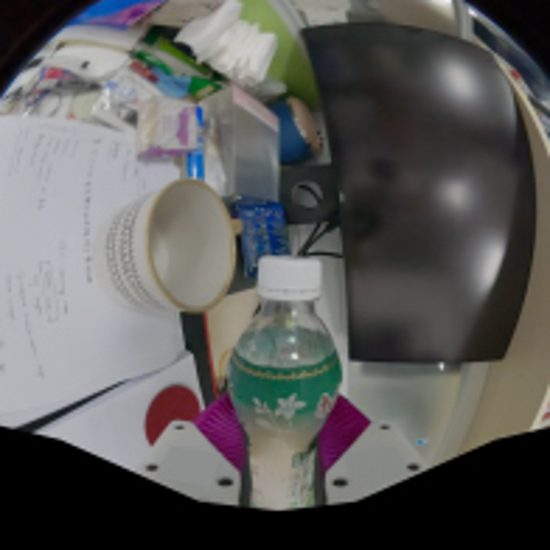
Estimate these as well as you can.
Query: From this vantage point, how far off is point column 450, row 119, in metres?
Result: About 0.197 m from the camera.
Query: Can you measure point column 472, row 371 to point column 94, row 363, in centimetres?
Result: I get 61.3 cm.
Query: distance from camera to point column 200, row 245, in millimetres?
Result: Its depth is about 195 mm.
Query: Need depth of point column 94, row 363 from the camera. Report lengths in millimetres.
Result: The depth is 143 mm.
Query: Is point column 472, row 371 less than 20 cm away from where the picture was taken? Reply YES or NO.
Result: NO
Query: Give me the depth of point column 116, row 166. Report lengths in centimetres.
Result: It's about 16.3 cm away.
